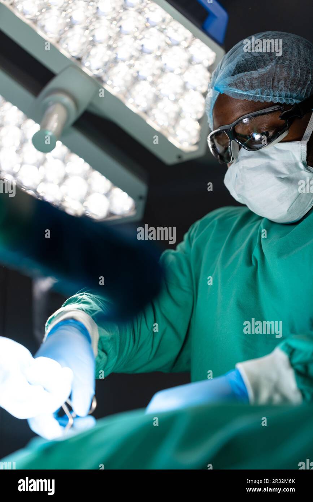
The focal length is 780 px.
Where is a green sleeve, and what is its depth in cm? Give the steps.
Pixel: (150, 325)
Endpoints: (96, 373), (195, 224)
Apparent span = sqrt((195 - 96)**2 + (373 - 224)**2) = 179 px
Real span ~ 38.2 cm
Distance = focal length * real span / apparent span = 780 * 38.2 / 179 = 166.5 cm
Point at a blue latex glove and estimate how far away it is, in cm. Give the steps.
Pixel: (82, 367)
Endpoints: (60, 435), (75, 320)
Apparent span = sqrt((75 - 60)**2 + (435 - 320)**2) = 116 px
Real span ~ 21.2 cm
Distance = focal length * real span / apparent span = 780 * 21.2 / 116 = 142.6 cm
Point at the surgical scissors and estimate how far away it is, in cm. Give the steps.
Pixel: (73, 414)
Endpoints: (67, 416), (96, 400)
Apparent span = sqrt((96 - 67)**2 + (416 - 400)**2) = 33 px
Real span ~ 6.2 cm
Distance = focal length * real span / apparent span = 780 * 6.2 / 33 = 146.5 cm
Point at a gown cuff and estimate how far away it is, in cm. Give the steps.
Pixel: (270, 379)
Endpoints: (239, 362), (302, 399)
Apparent span = sqrt((302 - 239)**2 + (399 - 362)**2) = 73 px
Real span ~ 11.8 cm
Distance = focal length * real span / apparent span = 780 * 11.8 / 73 = 126.1 cm
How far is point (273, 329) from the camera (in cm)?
152.6
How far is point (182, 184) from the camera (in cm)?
204.5
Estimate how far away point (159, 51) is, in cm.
172.6
